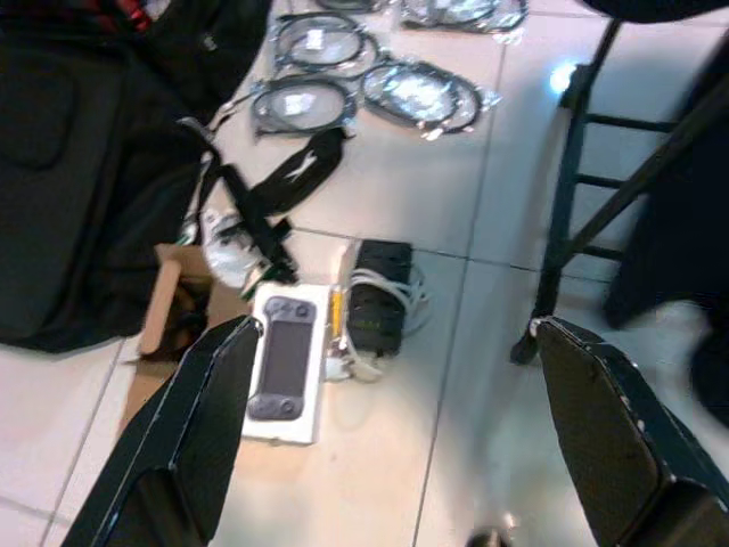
[request] If I'm looking through this camera, how far away is the white handheld game console at pixel x=283, y=361?
[reply] 28.4 inches
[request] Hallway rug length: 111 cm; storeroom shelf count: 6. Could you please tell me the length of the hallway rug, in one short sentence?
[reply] The hallway rug is 111 cm long.
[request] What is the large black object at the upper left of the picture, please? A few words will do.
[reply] A black bag
[request] Quick one: the spot at x=224, y=351 nearer the lens than the white tiled floor at pixel x=455, y=285?
[reply] Yep
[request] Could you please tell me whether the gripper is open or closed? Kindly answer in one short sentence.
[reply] The gripper is open.
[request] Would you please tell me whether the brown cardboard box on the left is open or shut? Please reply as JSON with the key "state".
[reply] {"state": "open"}
